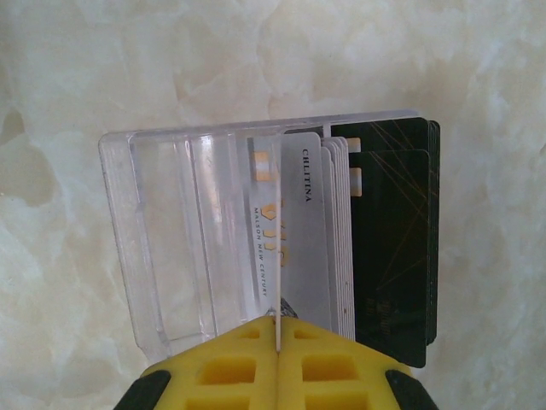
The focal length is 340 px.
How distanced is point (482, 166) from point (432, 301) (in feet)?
0.42

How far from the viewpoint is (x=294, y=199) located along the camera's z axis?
4.81 inches

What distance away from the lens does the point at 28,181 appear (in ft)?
0.47

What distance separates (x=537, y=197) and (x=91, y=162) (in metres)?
0.28

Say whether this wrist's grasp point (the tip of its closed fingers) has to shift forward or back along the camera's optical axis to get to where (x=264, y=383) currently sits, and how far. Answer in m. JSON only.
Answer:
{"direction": "back", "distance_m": 0.034}

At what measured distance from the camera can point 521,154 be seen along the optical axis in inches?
8.63

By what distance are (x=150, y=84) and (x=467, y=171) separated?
0.19m

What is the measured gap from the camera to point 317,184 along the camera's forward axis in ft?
0.37

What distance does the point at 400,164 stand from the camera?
11.7cm

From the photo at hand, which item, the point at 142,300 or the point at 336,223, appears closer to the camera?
the point at 336,223

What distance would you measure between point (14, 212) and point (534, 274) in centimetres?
32.2

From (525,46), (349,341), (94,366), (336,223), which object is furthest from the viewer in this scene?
(525,46)

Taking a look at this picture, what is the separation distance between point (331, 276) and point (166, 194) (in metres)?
0.09

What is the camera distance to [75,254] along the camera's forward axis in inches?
6.03

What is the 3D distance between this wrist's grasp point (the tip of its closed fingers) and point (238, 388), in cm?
3.6

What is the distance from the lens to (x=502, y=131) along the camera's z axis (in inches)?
8.31

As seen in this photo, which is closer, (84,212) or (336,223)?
(336,223)

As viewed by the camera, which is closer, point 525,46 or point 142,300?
point 142,300

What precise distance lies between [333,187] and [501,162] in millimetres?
167

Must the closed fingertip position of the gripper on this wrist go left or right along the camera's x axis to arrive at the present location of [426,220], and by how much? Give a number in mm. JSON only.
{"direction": "right", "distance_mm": 53}

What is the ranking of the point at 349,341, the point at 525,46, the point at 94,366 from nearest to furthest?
the point at 349,341
the point at 94,366
the point at 525,46

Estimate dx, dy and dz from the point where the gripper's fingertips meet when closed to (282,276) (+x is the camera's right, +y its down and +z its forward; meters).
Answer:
(0.003, -0.008, 0.042)

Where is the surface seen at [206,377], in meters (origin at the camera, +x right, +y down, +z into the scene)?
(-0.014, 0.035, 0.070)

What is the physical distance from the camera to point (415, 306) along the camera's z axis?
0.413 feet

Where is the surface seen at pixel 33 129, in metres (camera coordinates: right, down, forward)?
(-0.101, -0.033, 0.140)

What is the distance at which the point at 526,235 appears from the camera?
23.3 cm

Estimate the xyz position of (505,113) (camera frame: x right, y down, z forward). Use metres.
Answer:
(0.147, -0.060, 0.209)
